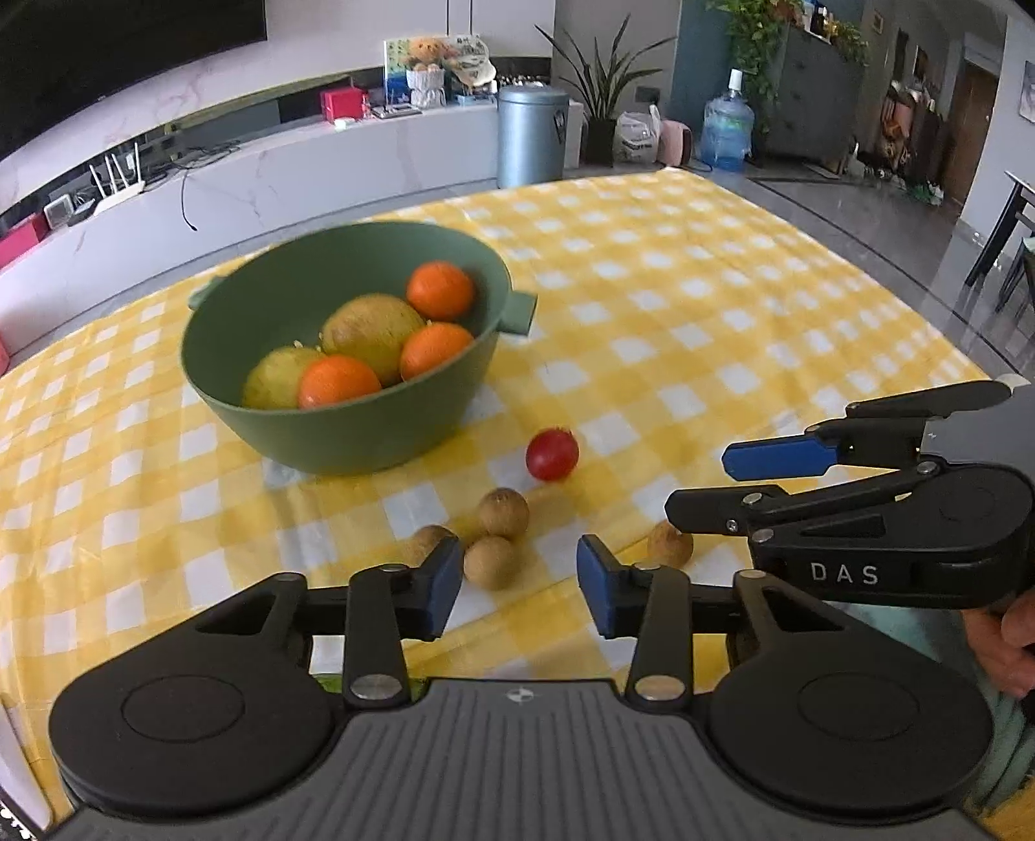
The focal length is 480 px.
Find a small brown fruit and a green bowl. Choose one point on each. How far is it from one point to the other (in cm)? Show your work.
Small brown fruit: at (504, 515), depth ≈ 22.7 cm
Green bowl: at (282, 296), depth ≈ 30.7 cm
Offset across the image ≈ 21.2 cm
Depth offset = 30.7 - 22.7 = 8.0 cm
Straight-line distance = sqrt(offset across the image^2 + depth offset^2) = sqrt(21.2^2 + 8.0^2) = 22.7 cm
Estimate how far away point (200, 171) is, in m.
1.114
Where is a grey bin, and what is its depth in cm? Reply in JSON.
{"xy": [533, 112], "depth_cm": 135.2}
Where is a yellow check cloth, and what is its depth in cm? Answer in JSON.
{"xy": [695, 325], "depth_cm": 37.7}
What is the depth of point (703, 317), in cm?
38.5
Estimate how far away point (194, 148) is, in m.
1.242
